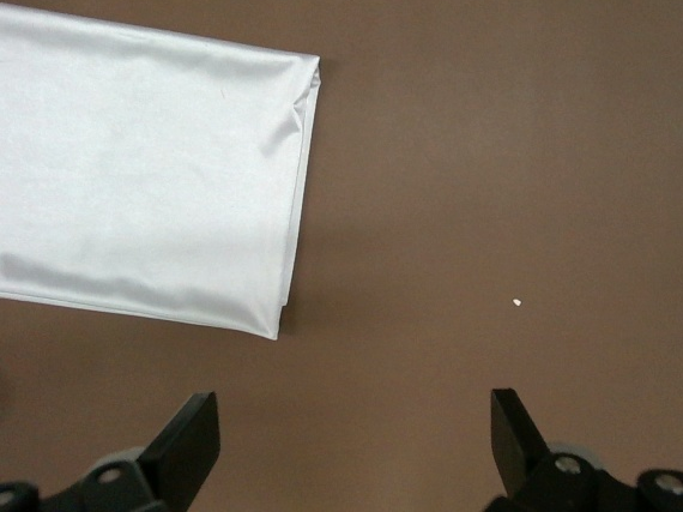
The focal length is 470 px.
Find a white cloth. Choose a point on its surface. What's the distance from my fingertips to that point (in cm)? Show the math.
Where the fingertips would meet: pixel (355, 395), depth ~ 16.4 cm
White cloth: pixel (156, 145), depth ~ 56.6 cm
Forward = object depth - fingertip depth = 56.6 - 16.4 = 40.2 cm
Right of the fingertips ~ -27.1 cm
Down from the fingertips ~ -15.8 cm
Distance = sqrt(forward**2 + right**2 + down**2) = sqrt(40.2**2 + (-27.1)**2 + (-15.8)**2) = 51.0 cm
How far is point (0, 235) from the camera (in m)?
0.57
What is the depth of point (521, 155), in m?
0.58
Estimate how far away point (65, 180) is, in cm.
56.6
